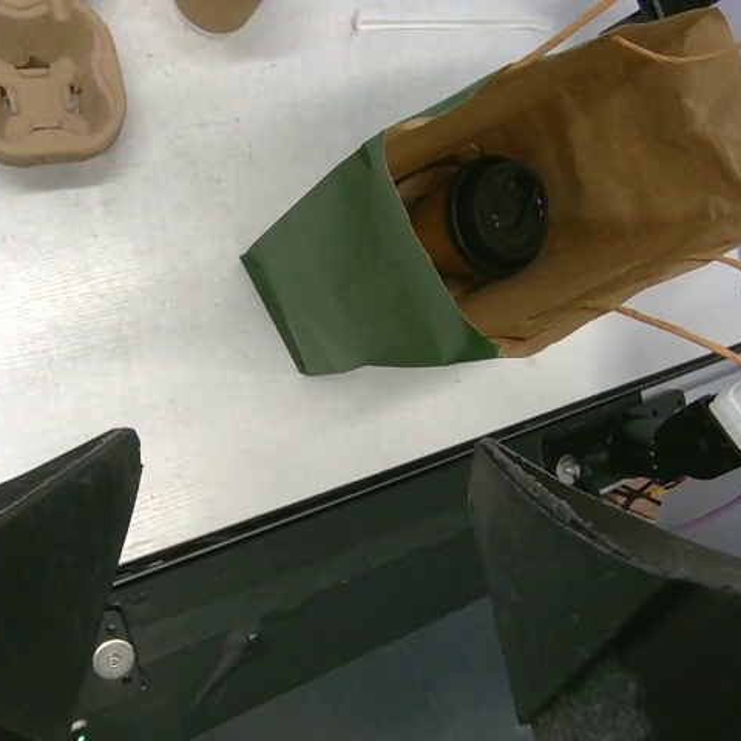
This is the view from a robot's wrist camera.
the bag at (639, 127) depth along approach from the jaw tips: 27.3 centimetres
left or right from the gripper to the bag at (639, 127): right
